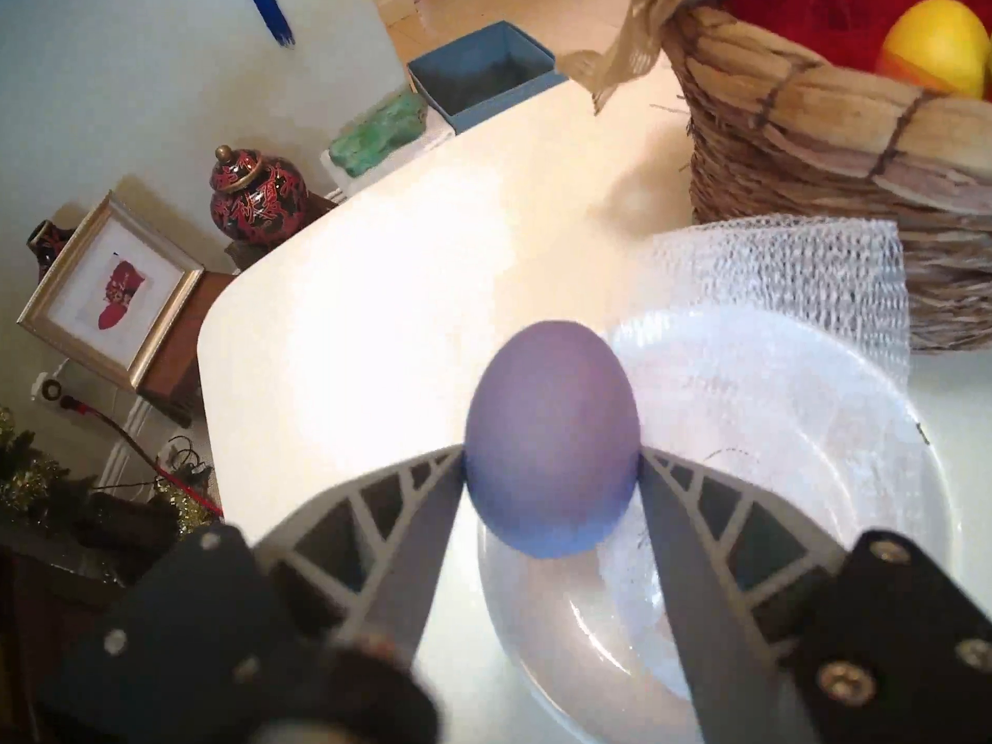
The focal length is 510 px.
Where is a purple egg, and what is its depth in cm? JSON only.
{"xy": [550, 426], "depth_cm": 11.4}
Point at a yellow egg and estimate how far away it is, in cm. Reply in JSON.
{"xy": [935, 48], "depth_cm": 13.7}
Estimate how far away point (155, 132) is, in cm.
99.7
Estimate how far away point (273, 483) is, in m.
0.227
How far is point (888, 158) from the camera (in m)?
0.126
